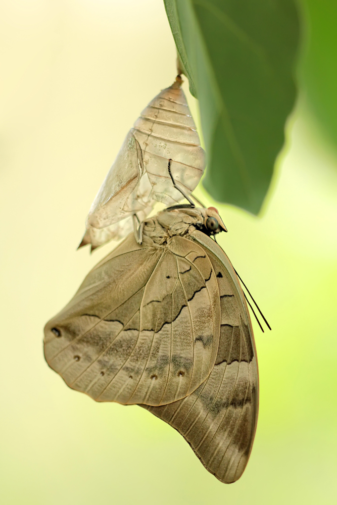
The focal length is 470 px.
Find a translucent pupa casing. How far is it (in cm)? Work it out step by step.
Position in the image: (148, 168)
Opposite edges: (93, 248), (187, 104)
Size in the image = sqrt((187 - 93)**2 + (248 - 104)**2) = 172 px
Physical size ~ 3.3 cm
Depth = focal length * physical size / size in the image = 470 * 3.3 / 172 = 9.0 cm
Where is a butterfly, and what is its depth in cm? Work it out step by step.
Position in the image: (167, 337)
Opposite edges: (123, 242), (234, 480)
Size in the image = sqrt((234 - 123)**2 + (480 - 242)**2) = 263 px
Physical size ~ 5.4 cm
Depth = focal length * physical size / size in the image = 470 * 5.4 / 263 = 9.7 cm
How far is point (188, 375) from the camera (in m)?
0.096
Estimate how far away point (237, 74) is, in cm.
7.7
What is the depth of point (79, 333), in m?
0.091
